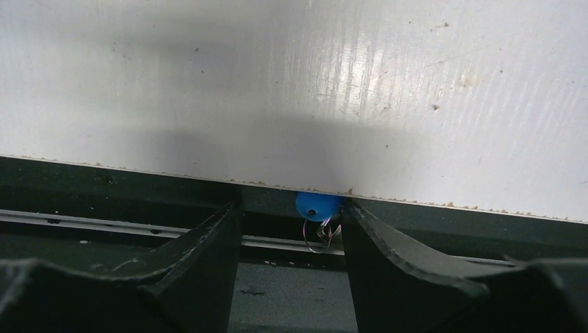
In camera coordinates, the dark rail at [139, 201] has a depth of 14.7 cm.
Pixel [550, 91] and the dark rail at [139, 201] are 18.4 cm apart.
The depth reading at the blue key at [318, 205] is 13.2 cm.
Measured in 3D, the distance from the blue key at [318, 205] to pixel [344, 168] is 2.2 cm.
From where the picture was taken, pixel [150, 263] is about 7.4 cm away.
